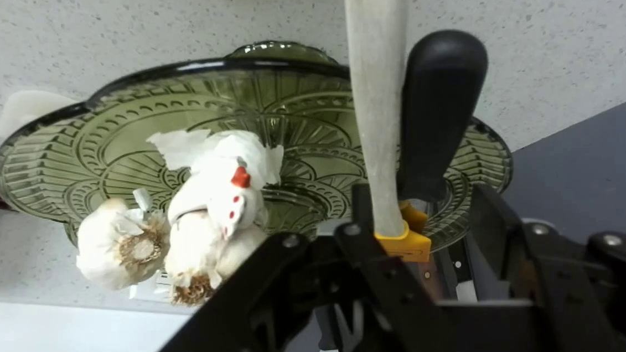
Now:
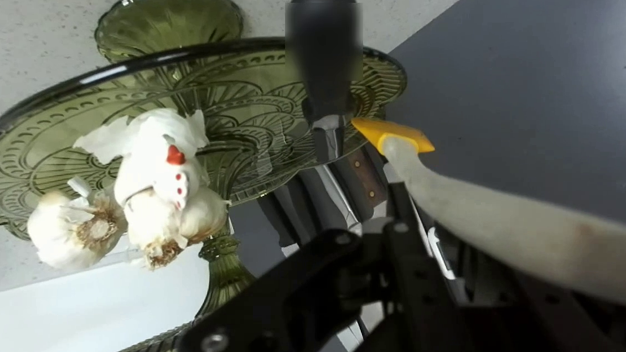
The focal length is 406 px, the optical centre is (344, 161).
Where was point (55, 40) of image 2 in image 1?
hidden
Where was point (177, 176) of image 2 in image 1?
[235, 198]
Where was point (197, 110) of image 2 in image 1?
[279, 145]
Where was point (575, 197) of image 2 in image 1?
out of view
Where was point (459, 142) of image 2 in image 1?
hidden
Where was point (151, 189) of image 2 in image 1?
[205, 210]
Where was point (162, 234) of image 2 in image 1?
[197, 265]
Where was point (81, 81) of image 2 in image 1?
[178, 68]
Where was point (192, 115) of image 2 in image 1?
[272, 148]
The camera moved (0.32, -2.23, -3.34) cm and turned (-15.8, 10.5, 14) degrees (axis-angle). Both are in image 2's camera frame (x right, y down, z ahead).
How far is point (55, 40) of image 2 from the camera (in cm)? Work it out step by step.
Match in image 1: hidden, so can't triangulate
Depth ≈ 29.3 cm
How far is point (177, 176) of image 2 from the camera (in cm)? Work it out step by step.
Match in image 1: (235, 198)
Lens distortion: small
With the camera's turn undone = (235, 198) rotated by (15.8, -10.5, -14) degrees = (149, 122)
Parallax in y = 122 − 176 = -54 px
Pixels from centre = 122 − 161 = -39 px
Depth = (focal length × move down − pixels from centre × move ahead) / parallax = (406 × (-2.23) − (-39) × (-3.34)) / (-54) = (-905.38 − 130.26) / (-54) = -1035.64 / (-54) = 19.2 cm
